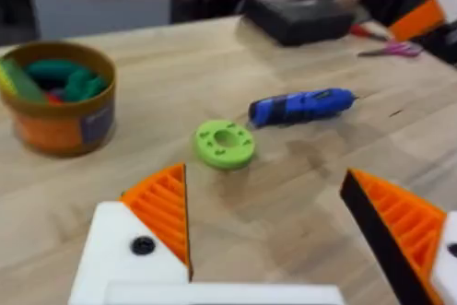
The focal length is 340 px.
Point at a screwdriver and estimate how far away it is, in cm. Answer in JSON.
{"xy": [292, 108], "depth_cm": 54.3}
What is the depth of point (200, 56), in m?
0.67
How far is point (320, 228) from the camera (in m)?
0.44
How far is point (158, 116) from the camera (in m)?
0.53
